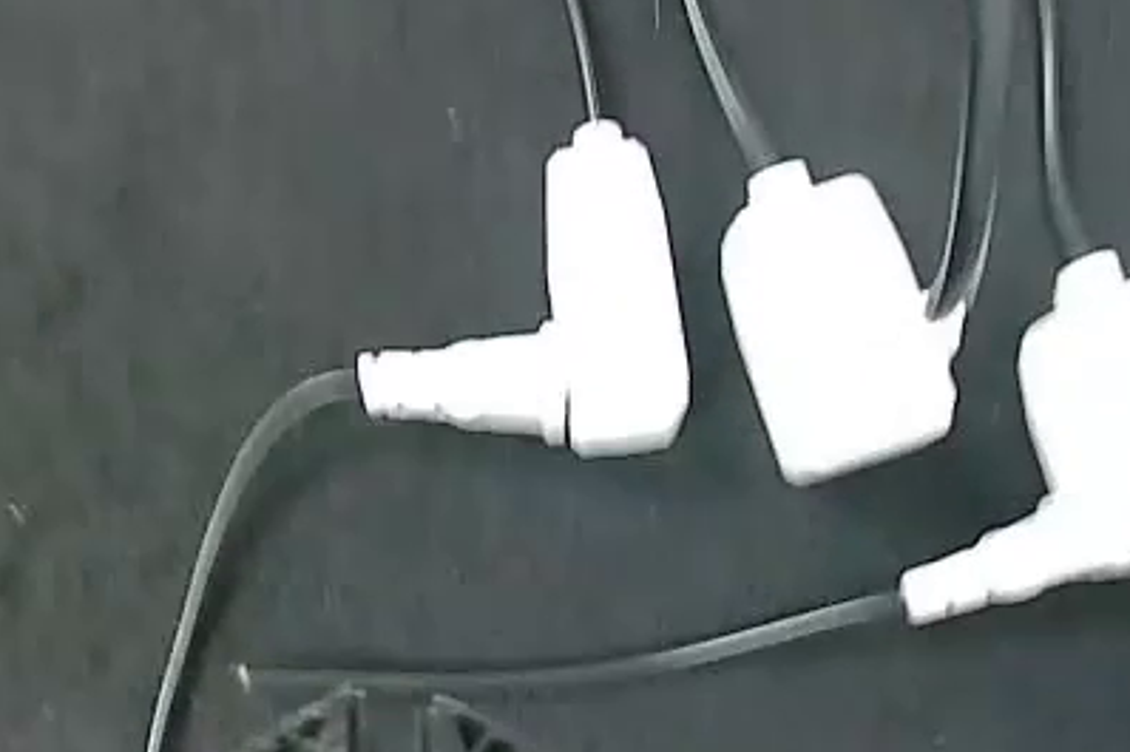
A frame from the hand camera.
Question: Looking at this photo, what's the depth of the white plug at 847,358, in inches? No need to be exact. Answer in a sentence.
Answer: Relative to the camera, the white plug at 847,358 sits at a depth of 9 inches.

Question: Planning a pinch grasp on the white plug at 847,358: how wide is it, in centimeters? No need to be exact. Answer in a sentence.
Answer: The real width of the white plug at 847,358 is roughly 3 centimeters.

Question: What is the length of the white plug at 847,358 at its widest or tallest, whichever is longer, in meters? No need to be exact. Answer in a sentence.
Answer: The true length of the white plug at 847,358, not its pixel size, is 0.06 meters.

